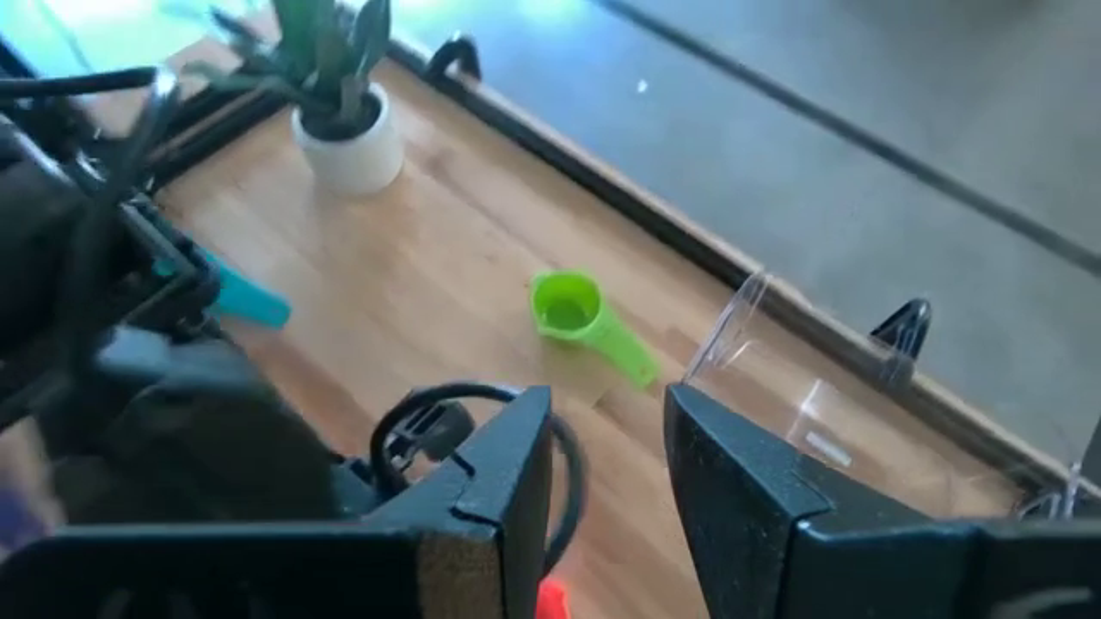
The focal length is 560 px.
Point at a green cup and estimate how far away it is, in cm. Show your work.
Location: (572, 310)
Edges: (533, 288), (648, 350)
Span in pixels = √((648 - 533)² + (350 - 288)²) = 131 px
Physical span ≈ 12.0 cm
Distance from the camera = focal length · physical span / span in pixels = 560 · 12.0 / 131 = 51.3 cm
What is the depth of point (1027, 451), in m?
0.47
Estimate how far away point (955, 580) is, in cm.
3.9
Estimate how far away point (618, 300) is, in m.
0.55
